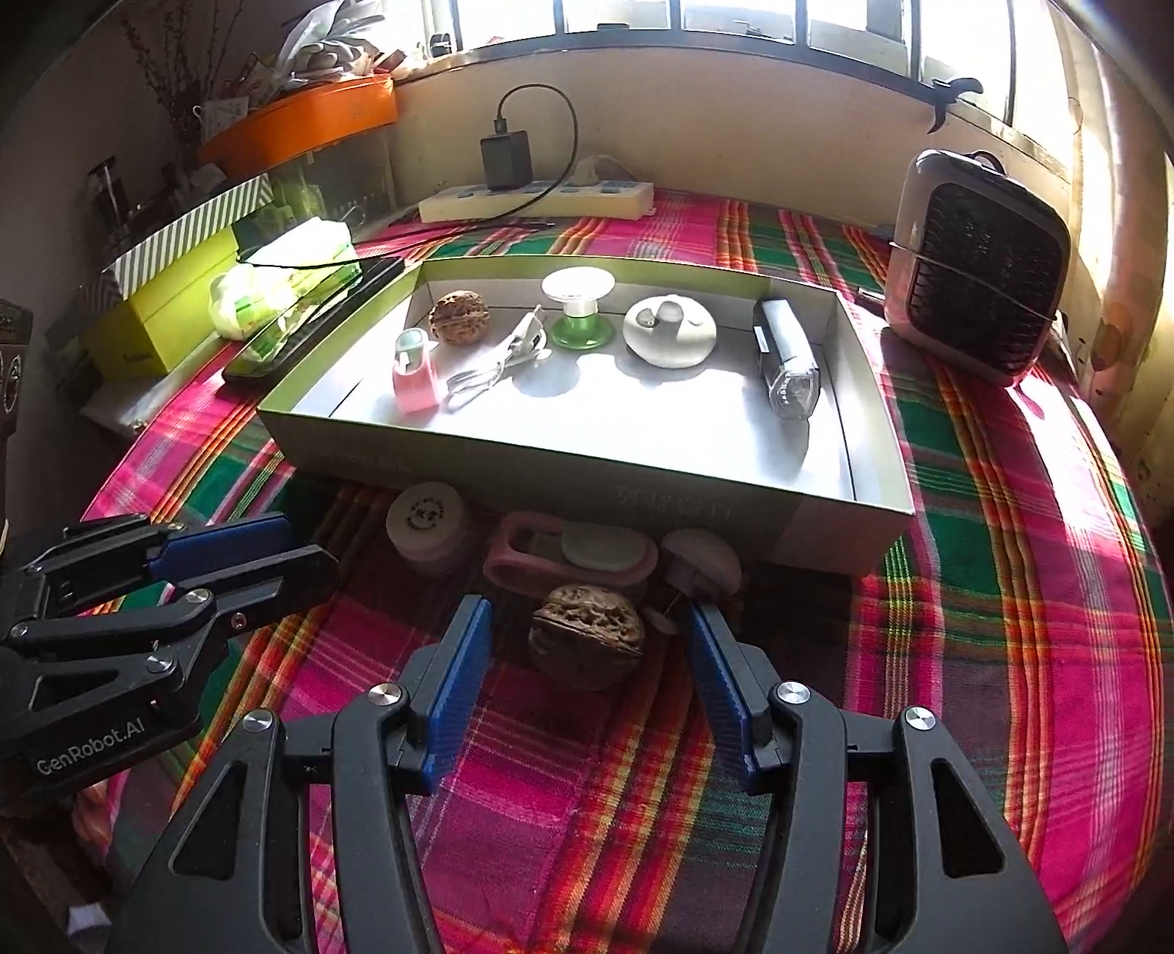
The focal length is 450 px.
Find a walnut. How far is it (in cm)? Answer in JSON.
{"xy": [588, 630], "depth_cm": 10.5}
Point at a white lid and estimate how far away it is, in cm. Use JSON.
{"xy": [425, 518], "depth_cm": 13.5}
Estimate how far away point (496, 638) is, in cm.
12.8
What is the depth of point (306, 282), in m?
0.300
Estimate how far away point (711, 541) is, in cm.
12.1
